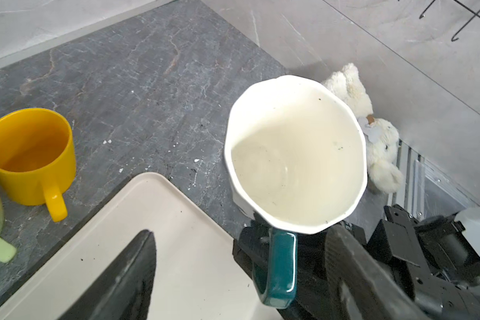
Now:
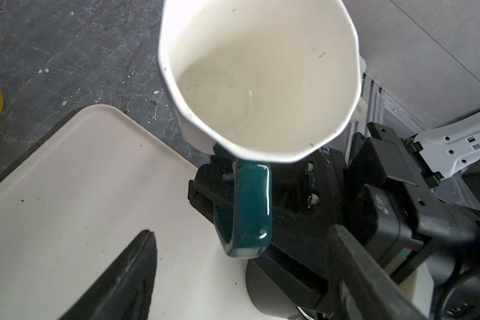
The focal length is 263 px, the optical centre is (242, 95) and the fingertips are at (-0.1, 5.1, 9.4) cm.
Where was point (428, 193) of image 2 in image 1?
[428, 275]
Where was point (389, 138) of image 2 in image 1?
[400, 222]
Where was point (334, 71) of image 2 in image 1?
[348, 163]
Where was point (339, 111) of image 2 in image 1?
[350, 196]
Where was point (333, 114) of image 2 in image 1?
[345, 198]
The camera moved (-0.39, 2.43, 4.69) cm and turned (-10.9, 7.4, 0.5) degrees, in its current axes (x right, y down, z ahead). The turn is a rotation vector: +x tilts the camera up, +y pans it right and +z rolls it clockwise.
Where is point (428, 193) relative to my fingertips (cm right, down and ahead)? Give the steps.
Match in image 1: (428, 275)
Lens distortion: small
With the camera's turn undone = (428, 275) rotated by (10.9, -7.4, -0.5) degrees = (368, 198)
Disparity in x = 368 − 428 = -60 px
Pixels from centre = 368 − 242 = 126 px
Depth = (focal length × move right − pixels from centre × move ahead) ÷ disparity = (263 × (-0.39) − 126 × 4.69) ÷ (-60) = (-102.57 − 590.94) ÷ (-60) = -693.51 ÷ (-60) = 11.6 cm
Right of the camera ≈ 8.2 cm
Down from the camera ≈ 4.1 cm
From the fingertips = (right, down, depth) − fingertips = (8.2, 4.1, 11.6) − (-0.1, 5.1, 9.4) = (8.3, -1.0, 2.2) cm
Between the fingers? no
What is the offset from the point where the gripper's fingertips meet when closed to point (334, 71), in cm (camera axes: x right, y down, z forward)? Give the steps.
Match in image 1: (348, 163)
Lens distortion: small, but non-square pixels can throw off triangulation
Estimated depth ≈ 12.6 cm
Right of the camera = (x − centre x) × depth ÷ focal length = (334 − 242) × 12.6 ÷ 263 = 4.4 cm
Down from the camera = (y − centre y) × depth ÷ focal length = (71 − 95) × 12.6 ÷ 263 = -1.1 cm
From the fingertips = (right, down, depth) − fingertips = (4.4, -1.1, 12.6) − (-0.1, 5.1, 9.4) = (4.5, -6.2, 3.2) cm
Between the fingers? no
